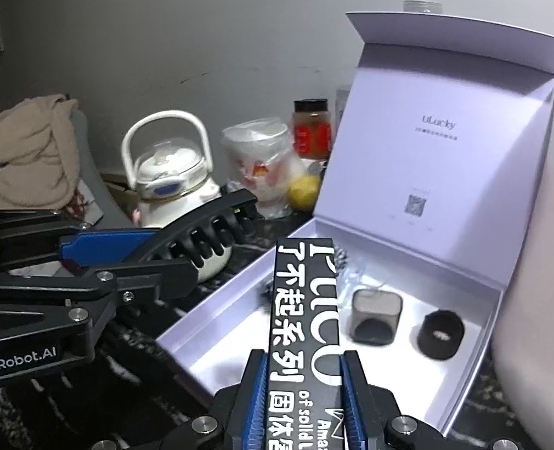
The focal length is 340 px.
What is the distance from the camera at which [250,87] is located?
2.113 feet

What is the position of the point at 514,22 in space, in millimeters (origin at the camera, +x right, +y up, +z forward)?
(319, 305, 326)

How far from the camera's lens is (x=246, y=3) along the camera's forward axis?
55.0cm

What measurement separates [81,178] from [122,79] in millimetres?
308

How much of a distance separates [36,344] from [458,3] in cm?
56.6

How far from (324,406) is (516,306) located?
0.768 ft

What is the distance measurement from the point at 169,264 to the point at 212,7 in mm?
655

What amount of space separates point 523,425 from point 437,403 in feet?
0.275

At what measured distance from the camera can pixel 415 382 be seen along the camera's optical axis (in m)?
0.247

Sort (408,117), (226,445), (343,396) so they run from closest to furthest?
1. (226,445)
2. (343,396)
3. (408,117)

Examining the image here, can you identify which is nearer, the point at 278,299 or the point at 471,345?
the point at 278,299

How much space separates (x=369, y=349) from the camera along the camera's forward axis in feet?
0.932

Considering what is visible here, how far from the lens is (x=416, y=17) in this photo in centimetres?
26.8

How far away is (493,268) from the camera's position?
10.15 inches

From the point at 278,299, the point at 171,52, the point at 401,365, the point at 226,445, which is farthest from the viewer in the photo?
the point at 171,52

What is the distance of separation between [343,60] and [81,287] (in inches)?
21.23

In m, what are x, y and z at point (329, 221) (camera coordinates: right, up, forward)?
(0.058, 0.005, 0.370)

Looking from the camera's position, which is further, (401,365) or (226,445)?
(401,365)

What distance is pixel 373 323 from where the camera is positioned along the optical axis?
10.66 inches

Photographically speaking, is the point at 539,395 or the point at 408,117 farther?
the point at 408,117

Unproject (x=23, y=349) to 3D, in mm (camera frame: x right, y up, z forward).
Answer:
(-77, -34, 75)

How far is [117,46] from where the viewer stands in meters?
0.785

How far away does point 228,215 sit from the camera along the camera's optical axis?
0.165 metres
